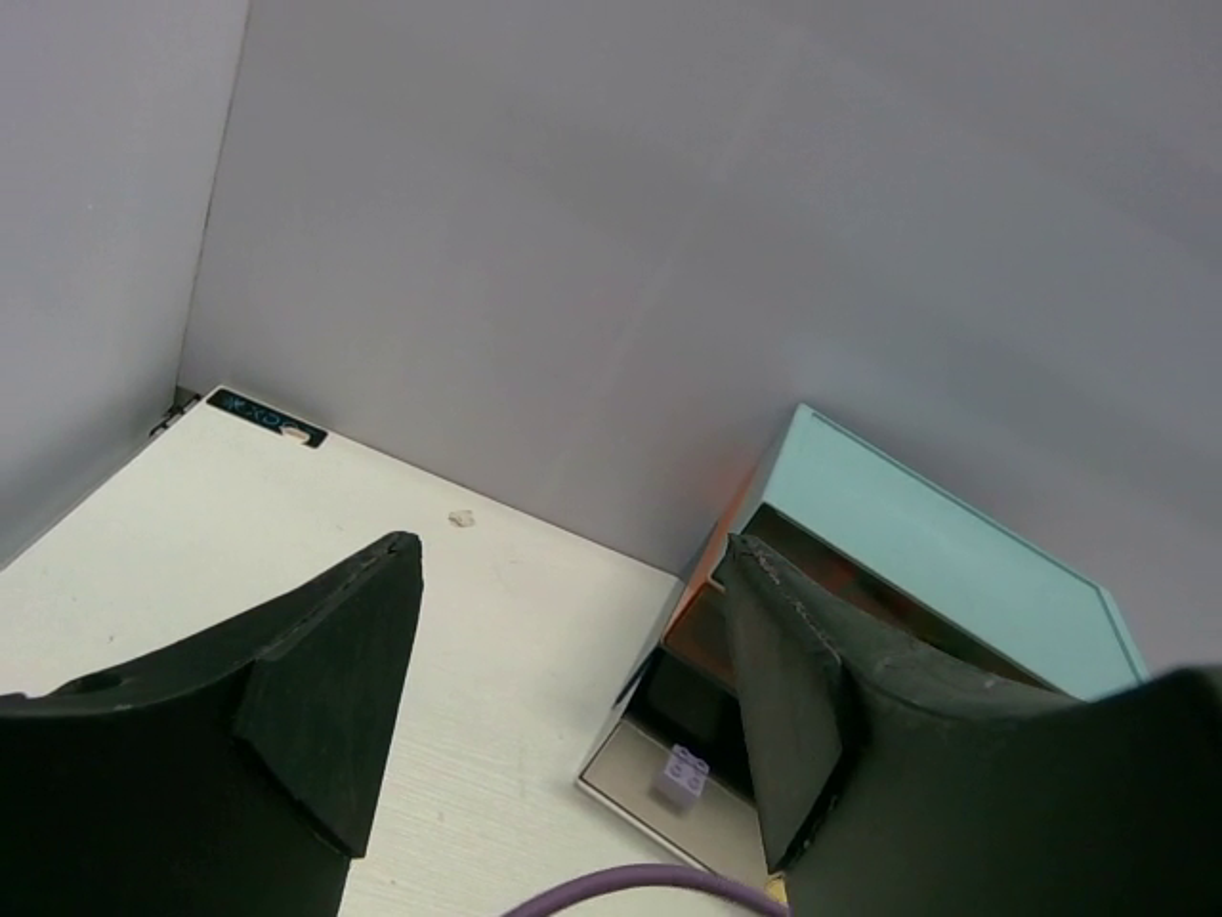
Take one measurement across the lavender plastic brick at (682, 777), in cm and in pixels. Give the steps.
Physical size ≈ 3.7 cm
Edges: (670, 800), (694, 757)
Size in the image = sqrt((694 - 670)^2 + (800 - 757)^2) = 49 px
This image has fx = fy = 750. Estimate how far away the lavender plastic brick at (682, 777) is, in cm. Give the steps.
Distance = focal length * physical size / size in the image = 750 * 3.7 / 49 = 56.6 cm
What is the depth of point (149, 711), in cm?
6.2
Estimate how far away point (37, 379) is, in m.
0.503
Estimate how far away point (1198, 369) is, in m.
0.668
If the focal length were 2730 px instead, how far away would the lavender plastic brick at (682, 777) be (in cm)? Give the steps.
Distance = focal length * physical size / size in the image = 2730 * 3.7 / 49 = 206.1 cm
